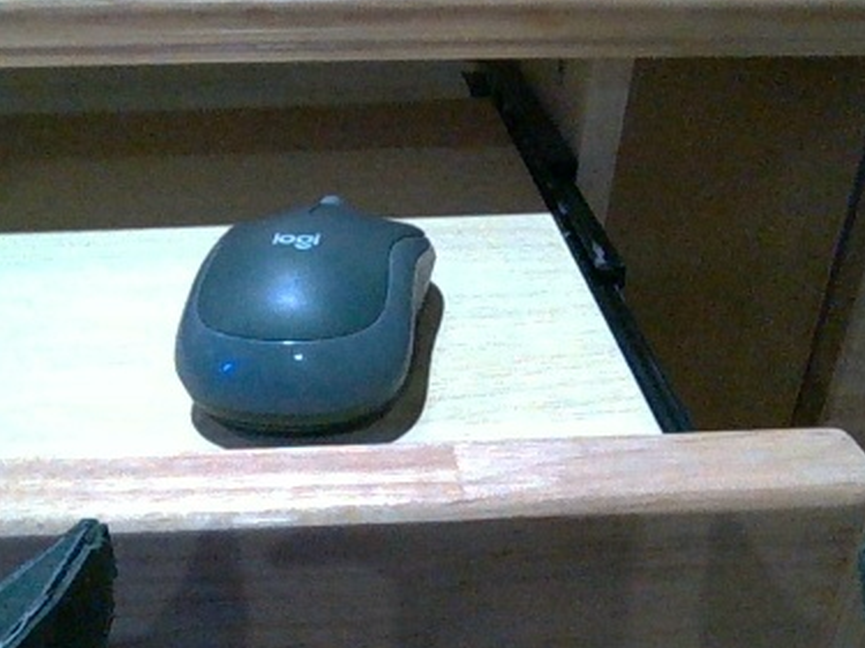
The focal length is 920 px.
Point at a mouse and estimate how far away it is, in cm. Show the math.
Position in the image: (303, 305)
Edge pixels: (192, 290), (414, 341)
Size in the image = √((414 − 192)² + (341 − 290)²) = 228 px
Actual size ≈ 5.8 cm
Distance = focal length × actual size ÷ size in the image = 920 × 5.8 ÷ 228 = 23.4 cm
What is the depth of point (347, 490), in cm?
16.2
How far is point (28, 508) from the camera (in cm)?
15.7
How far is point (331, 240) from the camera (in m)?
0.239
